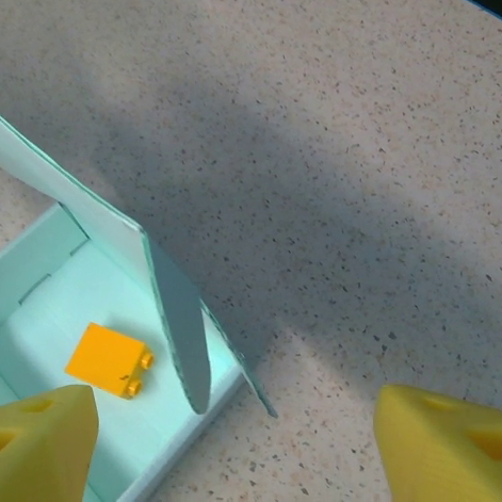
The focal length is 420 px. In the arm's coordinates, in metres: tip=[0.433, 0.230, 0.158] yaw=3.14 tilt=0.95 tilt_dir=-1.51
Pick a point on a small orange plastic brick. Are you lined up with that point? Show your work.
Small orange plastic brick: at (110, 360)
Where the gripper would land if lowered straight down: (258, 442)
Offset right in the image ≈ -0.081 m
Offset up in the image ≈ 0.042 m
Image right, in the arm's axes = (cos(yaw), sin(yaw)) = (cos(3.14), sin(3.14)) = (-1.000, 0.002)
Image up, in the arm's axes = (-sin(yaw), cos(yaw)) = (-0.002, -1.000)
Move = offset right × image right + offset up × image up = -0.081 × (-1.000, 0.002) + 0.042 × (-0.002, -1.000) = (0.081, -0.042) m
Goal = tip + move = (0.433, 0.230) + (0.081, -0.042) = (0.514, 0.188) m
Length of the move = √(0.081² + (-0.042)²) = 0.091 m
Lined up (within 0.02 m)? 0.091 ≥ 0.02, so no
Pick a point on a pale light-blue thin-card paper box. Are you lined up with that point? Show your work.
Pale light-blue thin-card paper box: at (85, 264)
Where the gripper would land if lowered straight down: (258, 442)
Offset right in the image ≈ -0.112 m
Offset up in the image ≈ 0.111 m
Image right, in the arm's axes = (cos(yaw), sin(yaw)) = (cos(3.14), sin(3.14)) = (-1.000, 0.002)
Image up, in the arm's axes = (-sin(yaw), cos(yaw)) = (-0.002, -1.000)
Move = offset right × image right + offset up × image up = -0.112 × (-1.000, 0.002) + 0.111 × (-0.002, -1.000) = (0.112, -0.111) m
Goal = tip + move = (0.433, 0.230) + (0.112, -0.111) = (0.545, 0.119) m
Length of the move = √(0.112² + (-0.111)²) = 0.158 m
Lined up (within 0.02 m)? 0.158 ≥ 0.02, so no
